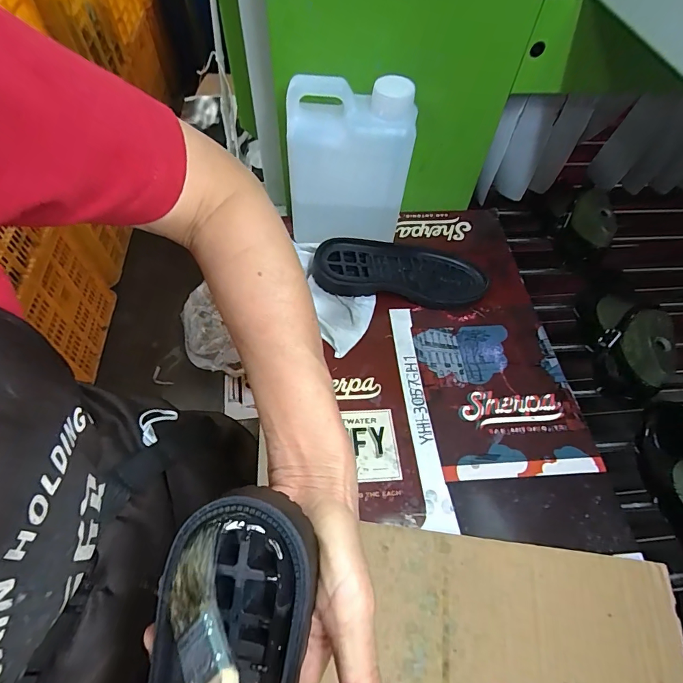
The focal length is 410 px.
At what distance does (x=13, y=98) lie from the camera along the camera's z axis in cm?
16.6

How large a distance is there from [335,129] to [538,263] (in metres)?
0.382

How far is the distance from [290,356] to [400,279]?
27.6cm

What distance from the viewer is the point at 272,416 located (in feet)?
0.821

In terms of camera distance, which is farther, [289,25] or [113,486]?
[289,25]

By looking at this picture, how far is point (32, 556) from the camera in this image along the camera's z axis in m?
0.180

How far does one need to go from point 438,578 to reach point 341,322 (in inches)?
10.25

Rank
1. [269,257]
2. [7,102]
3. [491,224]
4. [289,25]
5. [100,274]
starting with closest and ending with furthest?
1. [7,102]
2. [269,257]
3. [289,25]
4. [491,224]
5. [100,274]

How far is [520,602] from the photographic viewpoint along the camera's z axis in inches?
12.31

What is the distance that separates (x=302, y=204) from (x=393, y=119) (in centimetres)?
13.5

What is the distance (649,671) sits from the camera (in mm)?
296

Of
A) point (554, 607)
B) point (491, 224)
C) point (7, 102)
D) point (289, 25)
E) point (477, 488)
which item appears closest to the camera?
point (7, 102)

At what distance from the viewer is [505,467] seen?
0.385 metres

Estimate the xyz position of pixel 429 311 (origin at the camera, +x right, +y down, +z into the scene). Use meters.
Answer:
(0.107, -0.036, 0.493)

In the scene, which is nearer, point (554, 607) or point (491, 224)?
point (554, 607)

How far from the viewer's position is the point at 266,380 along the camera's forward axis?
254 millimetres

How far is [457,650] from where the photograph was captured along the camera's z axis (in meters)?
0.297

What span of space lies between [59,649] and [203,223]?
28.1cm

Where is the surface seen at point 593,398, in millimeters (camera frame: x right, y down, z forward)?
(302, 68, 485)

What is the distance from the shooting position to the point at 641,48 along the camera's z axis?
15.09 inches

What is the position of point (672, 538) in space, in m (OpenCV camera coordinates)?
(0.326, 0.194, 0.401)

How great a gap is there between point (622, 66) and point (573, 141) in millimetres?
147

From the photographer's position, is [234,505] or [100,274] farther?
[100,274]
